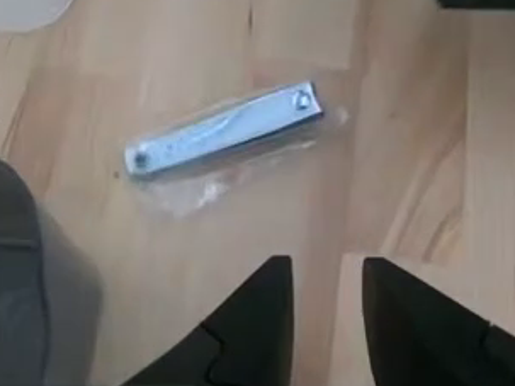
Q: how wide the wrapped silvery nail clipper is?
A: 3.2 cm
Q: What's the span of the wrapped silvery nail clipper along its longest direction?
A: 8.0 cm
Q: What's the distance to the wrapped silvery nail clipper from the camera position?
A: 21.9 cm
